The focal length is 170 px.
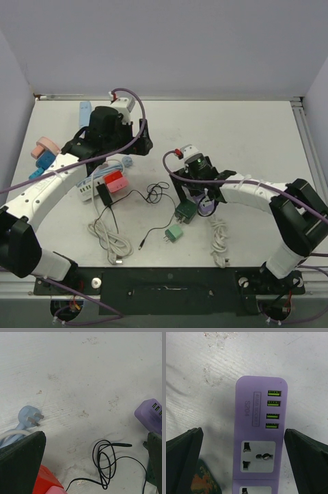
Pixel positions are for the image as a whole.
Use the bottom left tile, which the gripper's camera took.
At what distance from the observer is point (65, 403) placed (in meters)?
0.350

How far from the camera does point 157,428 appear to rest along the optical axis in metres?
0.343

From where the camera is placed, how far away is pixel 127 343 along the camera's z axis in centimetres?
38.4

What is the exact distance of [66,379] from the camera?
1.165 feet

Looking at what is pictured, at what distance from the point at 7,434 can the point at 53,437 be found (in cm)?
7.9

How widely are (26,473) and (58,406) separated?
235 mm

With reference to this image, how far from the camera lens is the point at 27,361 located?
0.346 m

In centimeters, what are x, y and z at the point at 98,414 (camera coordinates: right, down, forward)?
(3.6, 0.3, 35.9)

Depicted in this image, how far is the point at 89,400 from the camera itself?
35.8 cm

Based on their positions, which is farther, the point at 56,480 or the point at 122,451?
the point at 122,451

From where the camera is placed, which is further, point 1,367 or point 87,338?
point 87,338

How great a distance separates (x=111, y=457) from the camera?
0.354 metres

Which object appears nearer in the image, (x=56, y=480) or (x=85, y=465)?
(x=56, y=480)

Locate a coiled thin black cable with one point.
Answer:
(108,456)

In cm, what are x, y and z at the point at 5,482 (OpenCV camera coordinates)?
(-3.9, 3.7, 9.5)

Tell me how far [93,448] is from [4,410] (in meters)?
0.183

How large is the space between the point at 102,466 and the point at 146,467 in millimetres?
101

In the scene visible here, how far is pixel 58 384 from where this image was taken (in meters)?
0.352
